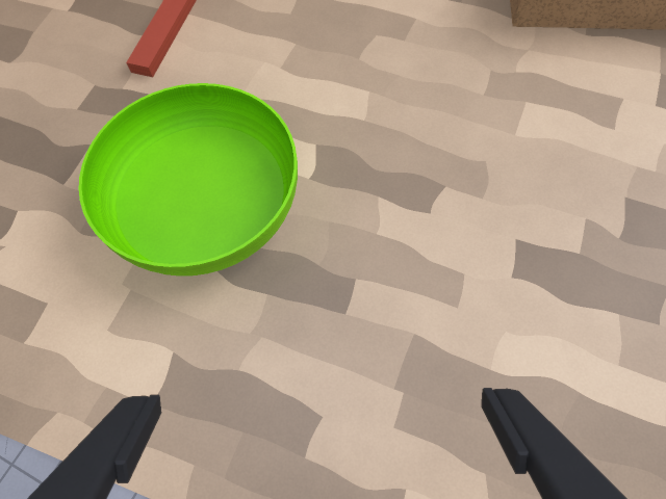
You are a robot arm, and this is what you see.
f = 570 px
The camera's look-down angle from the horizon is 64°.
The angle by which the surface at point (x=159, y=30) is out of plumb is 90°.
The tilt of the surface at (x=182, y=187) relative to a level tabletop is 0°.
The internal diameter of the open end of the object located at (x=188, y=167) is 2.9 inches.
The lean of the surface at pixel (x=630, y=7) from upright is 0°.
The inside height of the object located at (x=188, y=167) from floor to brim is 0.7 inches.
